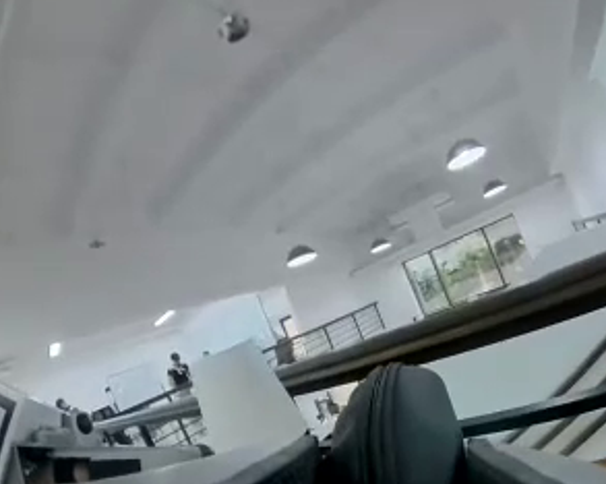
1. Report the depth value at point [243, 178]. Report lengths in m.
~5.032m
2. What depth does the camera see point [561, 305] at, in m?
~0.354m
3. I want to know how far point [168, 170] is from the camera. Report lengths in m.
~4.307m
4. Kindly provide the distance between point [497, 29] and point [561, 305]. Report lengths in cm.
~415.7cm
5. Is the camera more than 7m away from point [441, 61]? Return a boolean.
false
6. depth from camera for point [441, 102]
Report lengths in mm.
~4194mm
